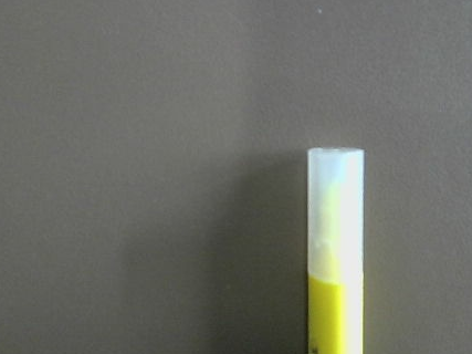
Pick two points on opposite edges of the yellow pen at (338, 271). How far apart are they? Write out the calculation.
Actual span ≈ 1.4 cm
Opposite edges: (308, 271), (363, 271)
Span in pixels = 363 - 308 = 55 px
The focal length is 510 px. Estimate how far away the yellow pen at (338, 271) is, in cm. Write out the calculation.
Depth = focal length * actual span / span in pixels = 510 * 1.4 / 55 = 13.0 cm
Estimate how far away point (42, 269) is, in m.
0.149
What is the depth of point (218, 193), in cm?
15.1
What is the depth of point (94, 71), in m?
0.147
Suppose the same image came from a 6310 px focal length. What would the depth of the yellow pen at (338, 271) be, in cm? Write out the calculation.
Depth = focal length * actual span / span in pixels = 6310 * 1.4 / 55 = 160.6 cm
